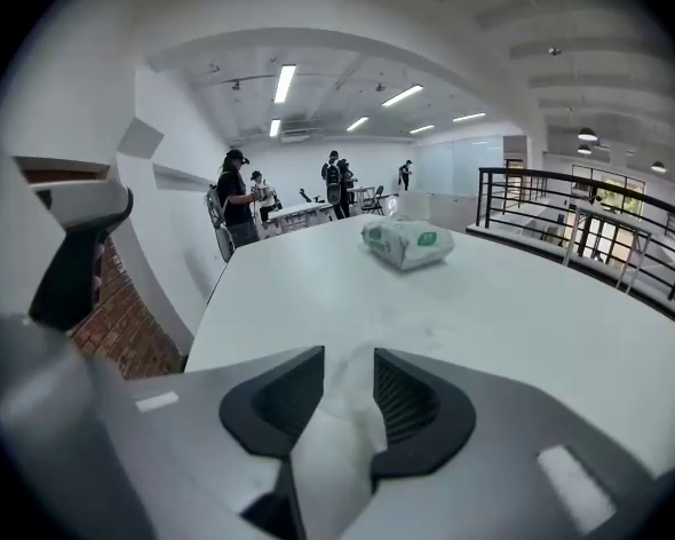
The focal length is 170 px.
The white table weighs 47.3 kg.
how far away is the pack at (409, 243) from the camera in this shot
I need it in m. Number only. 0.23
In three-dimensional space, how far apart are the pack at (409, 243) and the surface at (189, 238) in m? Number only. 2.15
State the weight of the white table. 47.3 kg
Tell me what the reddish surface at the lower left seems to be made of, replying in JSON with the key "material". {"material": "brick"}
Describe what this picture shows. A wide-angle view over a gripper's black-tipped jaws shows a white table with a soft pack of wipes or tissues on it, in a bright white room where several people stand in the background.
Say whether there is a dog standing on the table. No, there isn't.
